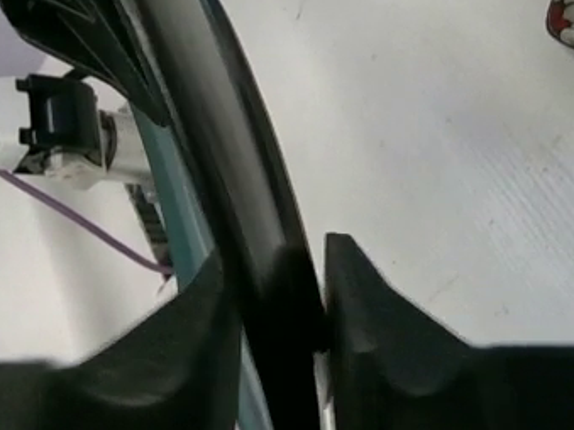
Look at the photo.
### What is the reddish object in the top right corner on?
A white surface

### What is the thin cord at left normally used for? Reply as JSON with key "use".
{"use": "carrying power or signals"}

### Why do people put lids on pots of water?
A lid traps heat and steam, so the water boils sooner.

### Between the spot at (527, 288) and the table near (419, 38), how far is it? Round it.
Approximately 7 inches

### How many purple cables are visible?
One

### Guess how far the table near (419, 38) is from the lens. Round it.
Approximately 18 inches

